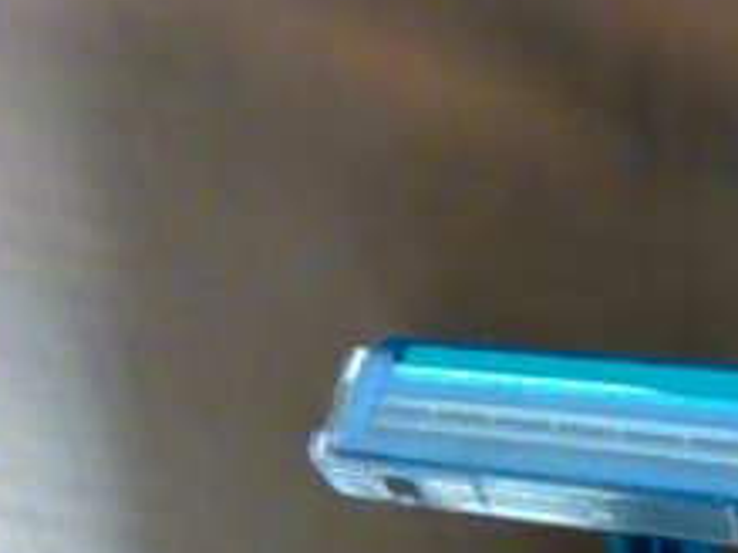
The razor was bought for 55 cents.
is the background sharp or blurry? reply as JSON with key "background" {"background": "blurry"}
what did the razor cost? 55 cents
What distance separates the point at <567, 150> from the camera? 8.4 centimeters
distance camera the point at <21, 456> 9.6 centimeters
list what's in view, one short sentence There's a blue razor in front of a blurry brown and grey background.
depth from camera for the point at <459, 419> 7.8 centimeters
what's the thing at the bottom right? a razor head
